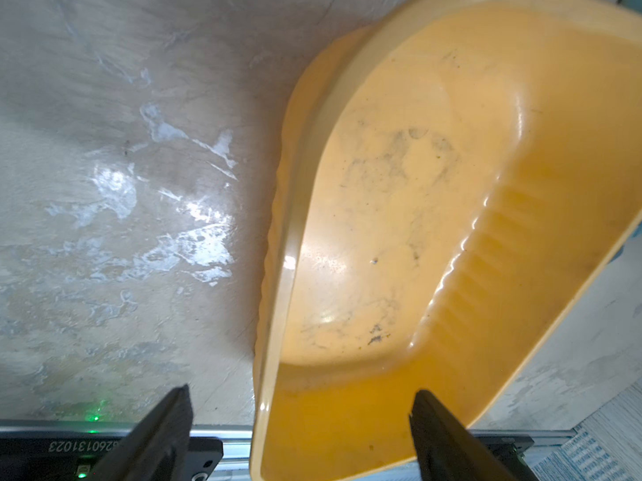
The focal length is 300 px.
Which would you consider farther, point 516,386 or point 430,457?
point 516,386

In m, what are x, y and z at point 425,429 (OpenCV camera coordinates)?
(0.031, 0.052, 0.089)

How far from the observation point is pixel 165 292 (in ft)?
0.513

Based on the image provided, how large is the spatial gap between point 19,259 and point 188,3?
4.89 inches

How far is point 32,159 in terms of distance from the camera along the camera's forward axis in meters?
0.109

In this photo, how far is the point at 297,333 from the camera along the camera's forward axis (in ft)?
0.658

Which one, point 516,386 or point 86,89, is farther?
point 516,386

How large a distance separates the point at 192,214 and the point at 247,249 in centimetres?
3.3

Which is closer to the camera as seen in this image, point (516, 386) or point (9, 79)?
point (9, 79)

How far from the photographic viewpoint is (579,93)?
0.139 m

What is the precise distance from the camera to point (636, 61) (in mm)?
111

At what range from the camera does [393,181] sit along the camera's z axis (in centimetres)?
16.3

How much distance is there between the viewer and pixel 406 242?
188 millimetres

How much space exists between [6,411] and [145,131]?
181 millimetres

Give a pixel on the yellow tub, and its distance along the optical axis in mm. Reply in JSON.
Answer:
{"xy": [445, 210], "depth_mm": 183}

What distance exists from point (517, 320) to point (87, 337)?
0.819 feet

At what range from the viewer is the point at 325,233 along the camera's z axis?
0.546ft

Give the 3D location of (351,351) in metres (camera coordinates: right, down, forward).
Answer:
(0.023, 0.080, 0.230)
